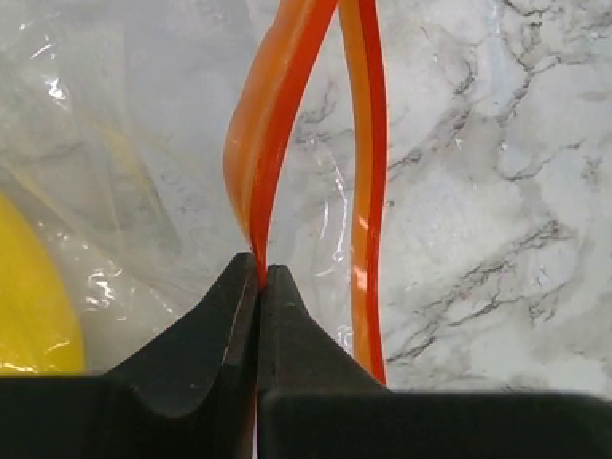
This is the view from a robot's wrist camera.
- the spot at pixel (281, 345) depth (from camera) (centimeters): 9.3
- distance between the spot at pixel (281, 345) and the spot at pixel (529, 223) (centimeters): 29.2
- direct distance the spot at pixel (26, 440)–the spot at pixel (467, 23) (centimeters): 33.6
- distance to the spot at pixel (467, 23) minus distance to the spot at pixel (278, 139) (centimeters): 20.5
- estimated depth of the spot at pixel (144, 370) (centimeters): 8.1
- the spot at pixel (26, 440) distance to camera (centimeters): 3.1
